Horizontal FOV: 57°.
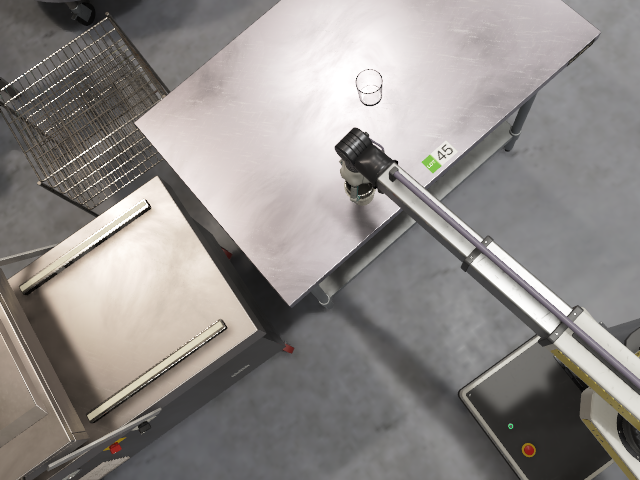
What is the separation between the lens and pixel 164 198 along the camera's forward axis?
1.954 metres

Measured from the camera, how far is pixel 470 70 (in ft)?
5.859

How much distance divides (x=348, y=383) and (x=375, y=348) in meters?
0.186

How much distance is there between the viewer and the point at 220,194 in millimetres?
1799

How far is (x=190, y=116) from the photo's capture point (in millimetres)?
1880

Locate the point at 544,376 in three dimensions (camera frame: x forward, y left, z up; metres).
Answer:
(2.151, -0.821, -0.499)

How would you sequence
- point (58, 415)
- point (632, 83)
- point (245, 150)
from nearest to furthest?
point (58, 415), point (245, 150), point (632, 83)

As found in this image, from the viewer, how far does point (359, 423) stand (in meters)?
2.440

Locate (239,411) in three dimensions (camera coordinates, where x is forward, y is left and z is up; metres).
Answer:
(2.519, 0.345, -0.734)

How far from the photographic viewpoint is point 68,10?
10.387 ft

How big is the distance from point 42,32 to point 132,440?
2.251m

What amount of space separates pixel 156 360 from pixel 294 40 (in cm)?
110.3

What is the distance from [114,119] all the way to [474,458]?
6.497ft

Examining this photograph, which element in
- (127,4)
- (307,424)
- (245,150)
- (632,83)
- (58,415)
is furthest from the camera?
(127,4)

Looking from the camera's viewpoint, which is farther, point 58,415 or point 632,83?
point 632,83

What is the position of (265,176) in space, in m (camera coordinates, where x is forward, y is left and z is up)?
(1.793, 0.166, 0.193)

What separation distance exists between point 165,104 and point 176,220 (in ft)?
1.234

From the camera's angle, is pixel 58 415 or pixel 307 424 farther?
pixel 307 424

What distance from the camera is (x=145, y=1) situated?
10.207ft

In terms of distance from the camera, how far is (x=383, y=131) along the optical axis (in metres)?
1.776

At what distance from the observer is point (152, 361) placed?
182.3 cm

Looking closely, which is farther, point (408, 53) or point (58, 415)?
point (408, 53)

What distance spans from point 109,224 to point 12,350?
1.602 feet
